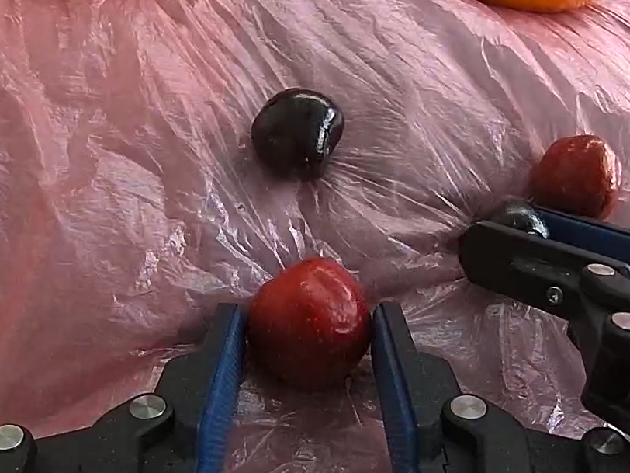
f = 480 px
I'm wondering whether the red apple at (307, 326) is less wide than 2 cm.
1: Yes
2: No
2

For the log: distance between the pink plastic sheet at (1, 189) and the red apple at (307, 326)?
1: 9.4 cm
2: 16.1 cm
1

